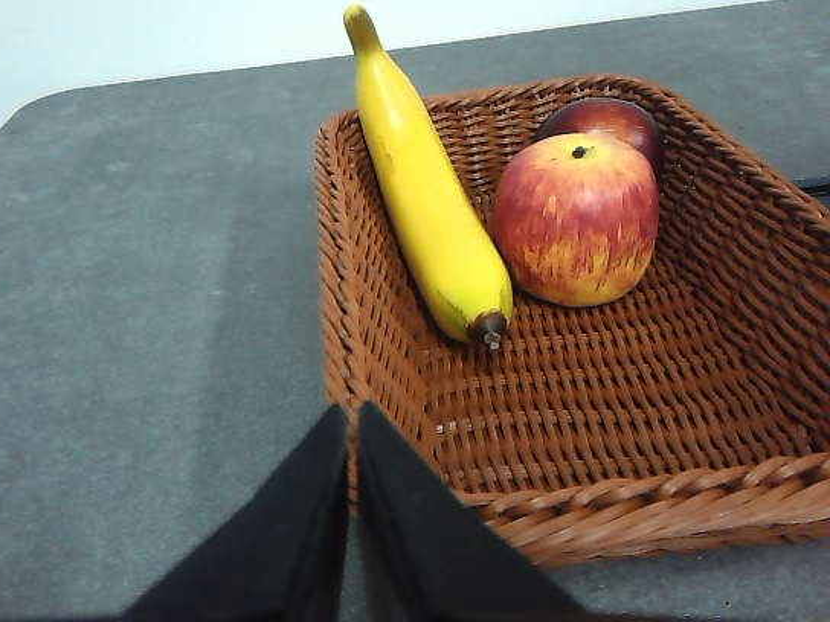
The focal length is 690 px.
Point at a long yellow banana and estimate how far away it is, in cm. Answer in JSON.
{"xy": [458, 270], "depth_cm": 27.5}
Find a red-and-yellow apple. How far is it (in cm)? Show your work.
Pixel: (577, 209)
Endpoints: (575, 133), (575, 305)
Span in the image = 305 - 133 = 172 px
True span ≈ 7.6 cm
Distance = focal length × true span / span in the image = 690 × 7.6 / 172 = 30.5 cm
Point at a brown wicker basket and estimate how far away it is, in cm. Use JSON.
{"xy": [652, 423], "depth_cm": 25.3}
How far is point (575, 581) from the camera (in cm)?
21.6
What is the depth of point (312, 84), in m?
0.649
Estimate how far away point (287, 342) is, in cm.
32.7
